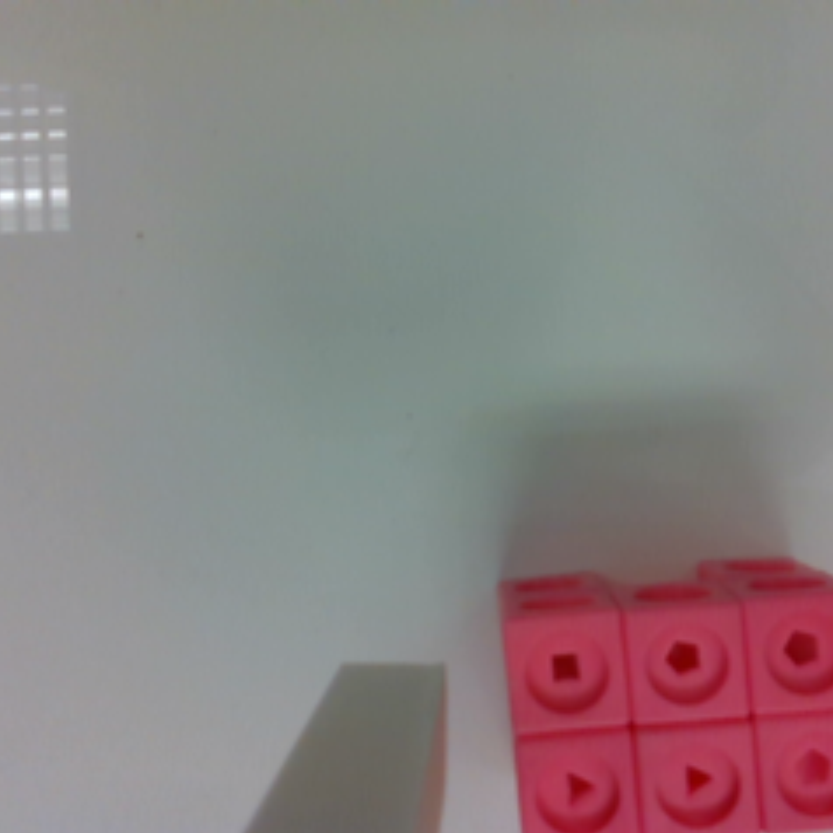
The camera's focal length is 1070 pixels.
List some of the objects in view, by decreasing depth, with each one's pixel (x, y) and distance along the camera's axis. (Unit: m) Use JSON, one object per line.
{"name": "pink plastic cube", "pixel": [757, 565], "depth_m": 0.205}
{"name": "pink plastic cube", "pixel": [684, 642], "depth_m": 0.177}
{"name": "pink plastic cube", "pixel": [561, 635], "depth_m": 0.176}

